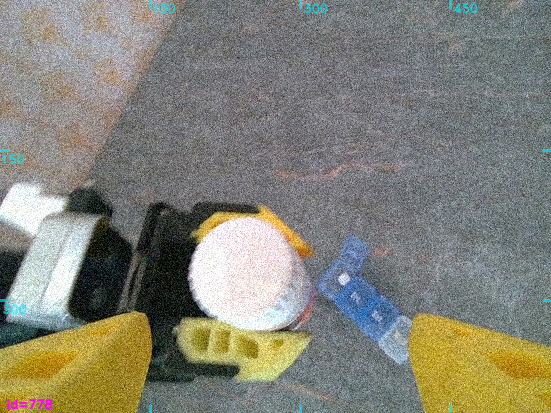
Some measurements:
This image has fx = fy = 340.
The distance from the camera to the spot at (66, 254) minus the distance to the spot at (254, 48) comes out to -40.8 cm.
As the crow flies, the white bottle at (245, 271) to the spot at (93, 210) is 8.0 cm.
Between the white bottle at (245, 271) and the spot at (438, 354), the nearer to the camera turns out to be the spot at (438, 354).
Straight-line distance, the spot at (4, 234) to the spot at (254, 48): 55.6 cm.
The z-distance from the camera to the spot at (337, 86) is 45.3 cm.
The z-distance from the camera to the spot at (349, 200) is 40.6 cm.
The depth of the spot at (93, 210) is 15.3 cm.
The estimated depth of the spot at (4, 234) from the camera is 60.6 cm.
